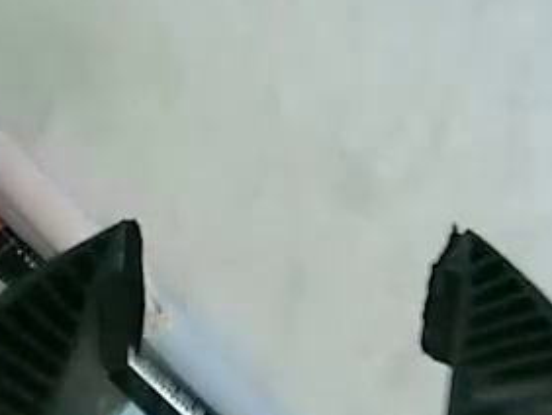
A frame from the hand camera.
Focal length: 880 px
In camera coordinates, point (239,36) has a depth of 25 centimeters.
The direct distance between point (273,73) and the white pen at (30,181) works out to 7 centimeters.
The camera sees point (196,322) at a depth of 24 centimeters.
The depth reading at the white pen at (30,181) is 23 centimeters.
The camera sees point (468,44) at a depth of 26 centimeters.
